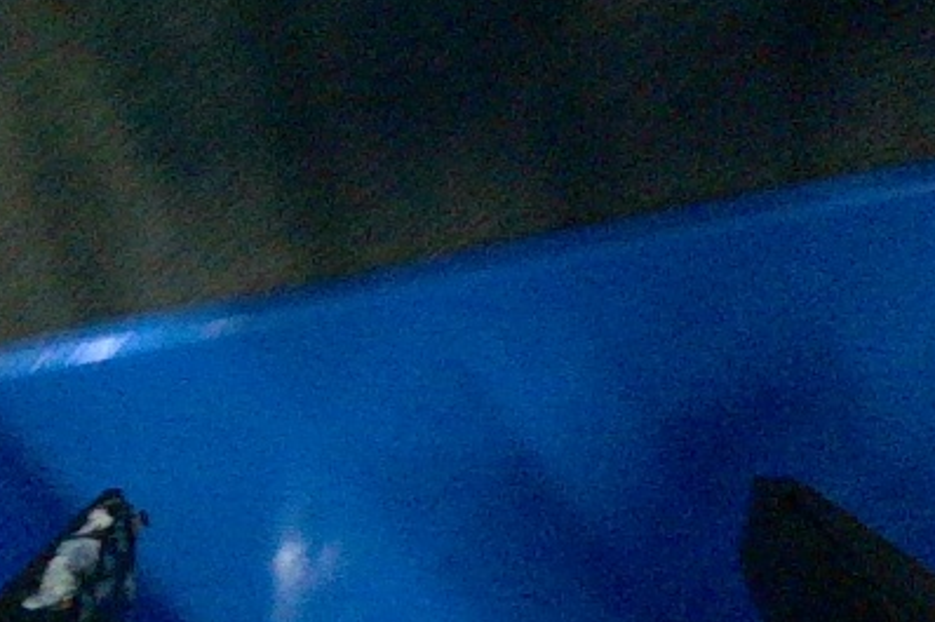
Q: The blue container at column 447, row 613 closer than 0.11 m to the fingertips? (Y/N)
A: N.
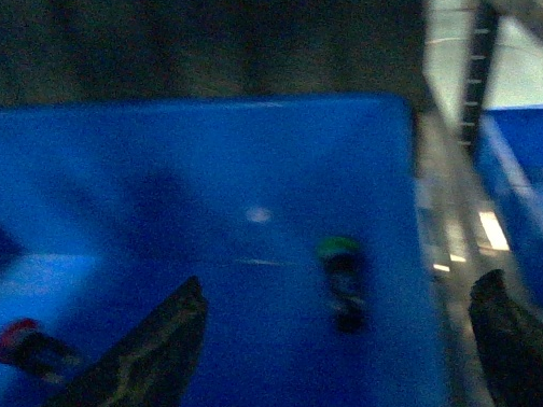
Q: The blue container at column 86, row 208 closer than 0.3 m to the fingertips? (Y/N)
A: N.
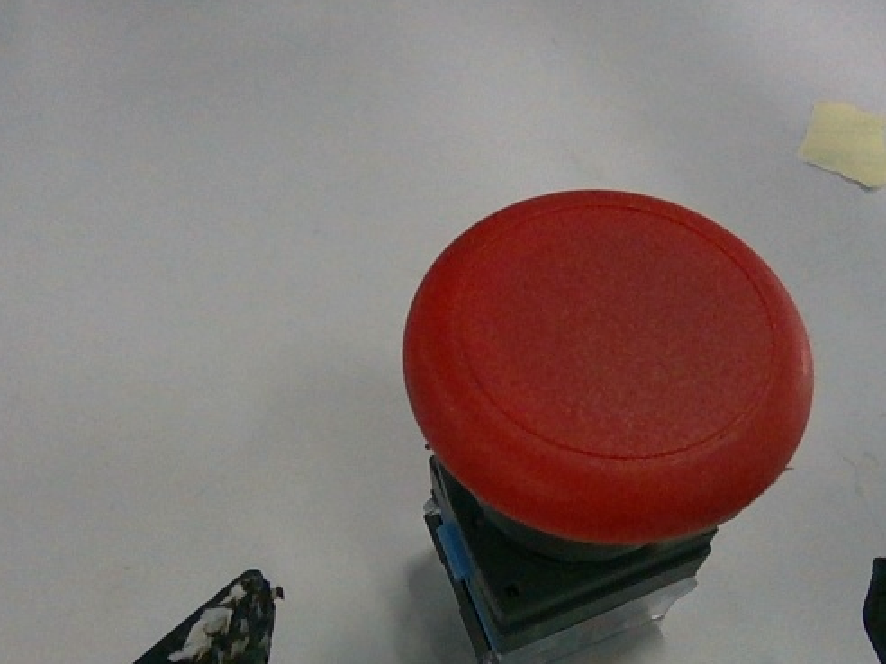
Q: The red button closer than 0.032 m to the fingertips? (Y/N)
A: N.
